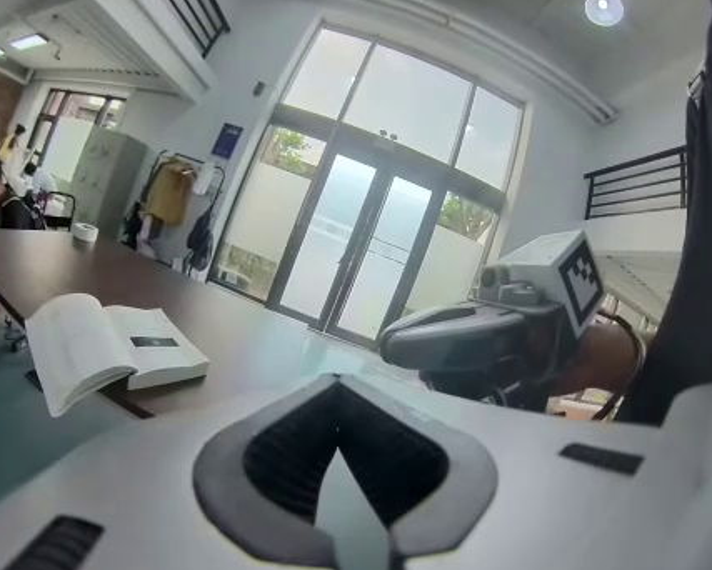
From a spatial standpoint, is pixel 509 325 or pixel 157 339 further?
pixel 157 339

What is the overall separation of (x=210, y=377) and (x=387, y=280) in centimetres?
296.7

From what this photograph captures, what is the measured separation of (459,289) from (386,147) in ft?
7.21

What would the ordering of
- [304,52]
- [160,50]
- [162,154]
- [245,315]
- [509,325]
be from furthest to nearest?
[304,52], [162,154], [160,50], [245,315], [509,325]

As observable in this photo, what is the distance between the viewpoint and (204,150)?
2.62 meters

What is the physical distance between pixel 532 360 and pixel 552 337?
0.02 m

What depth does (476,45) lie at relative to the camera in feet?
8.49

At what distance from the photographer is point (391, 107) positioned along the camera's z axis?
3034 millimetres

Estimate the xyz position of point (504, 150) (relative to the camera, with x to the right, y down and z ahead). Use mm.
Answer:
(2315, -1971, 3249)

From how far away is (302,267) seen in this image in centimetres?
327.9

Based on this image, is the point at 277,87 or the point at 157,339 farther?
the point at 277,87

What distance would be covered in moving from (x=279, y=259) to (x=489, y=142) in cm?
353.3

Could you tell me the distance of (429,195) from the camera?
324.1cm

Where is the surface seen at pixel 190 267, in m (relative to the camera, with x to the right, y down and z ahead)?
(-1.847, -0.156, 2.486)

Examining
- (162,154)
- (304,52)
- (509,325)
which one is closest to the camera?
(509,325)

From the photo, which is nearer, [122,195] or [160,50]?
[160,50]

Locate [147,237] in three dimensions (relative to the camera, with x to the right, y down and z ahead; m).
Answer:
(-2.504, -0.507, 2.420)

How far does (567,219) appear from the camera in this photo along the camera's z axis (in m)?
3.12

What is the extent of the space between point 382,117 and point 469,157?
1.38 meters

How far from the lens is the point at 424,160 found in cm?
312.6

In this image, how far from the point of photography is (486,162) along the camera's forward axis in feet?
10.66

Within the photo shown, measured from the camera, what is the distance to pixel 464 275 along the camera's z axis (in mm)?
3443

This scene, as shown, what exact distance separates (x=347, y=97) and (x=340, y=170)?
1125 millimetres
